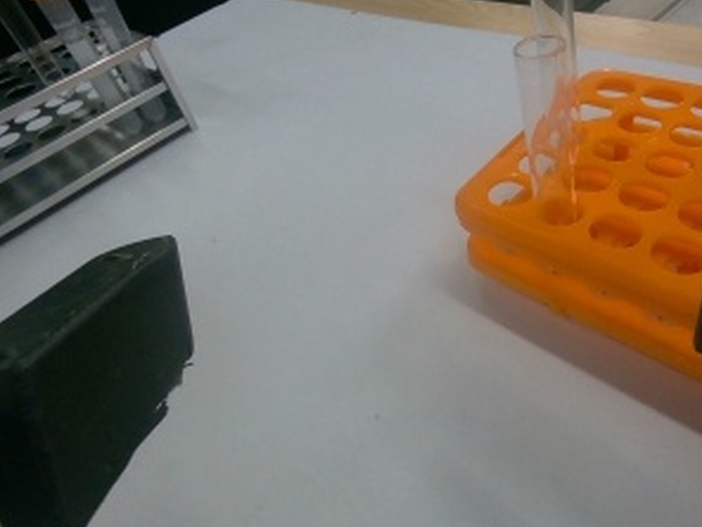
Which object has the greater depth, the point at (304, 456) or the orange plastic perforated tube rack near (662, 226)?
=> The point at (304, 456) is more distant.
Which object has the greater depth, the point at (103, 295) or the point at (686, 207)?
=> The point at (686, 207) is more distant.
Which object has the greater depth, the point at (228, 200) or the point at (238, 286)?
=> The point at (228, 200) is more distant.
Which object has the greater depth, the point at (380, 100) or the point at (439, 17)?
=> The point at (439, 17) is more distant.
Tell me the distance between the orange plastic perforated tube rack near (662, 226) and the point at (228, 200).
=> Looks like 250 millimeters.
